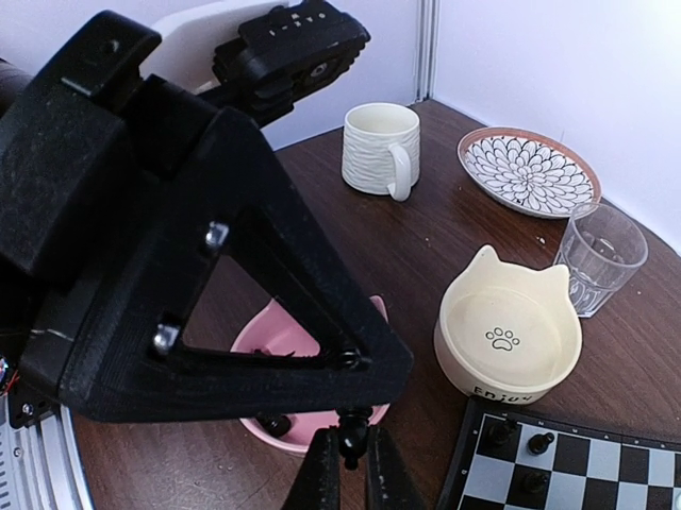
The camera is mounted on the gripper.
- Less than 25cm from the camera: is that where the ribbed mug at pixel (x=380, y=149) is?
[a] Yes [b] No
- [b]
- Can you tell how far the surface at (x=264, y=438) is from the camera?
[a] 11.1cm [b] 3.0cm [c] 21.4cm [d] 5.8cm
- [c]
- Q: distance between the surface at (x=546, y=122) and the patterned plate at pixel (x=529, y=170)?
[a] 3.2cm [b] 1.6cm [c] 12.3cm [d] 6.3cm
- [c]
- how far is the surface at (x=576, y=92) from the ribbed mug at pixel (x=380, y=149) in real life
[a] 7.7cm [b] 20.6cm [c] 12.6cm [d] 33.9cm
- [d]
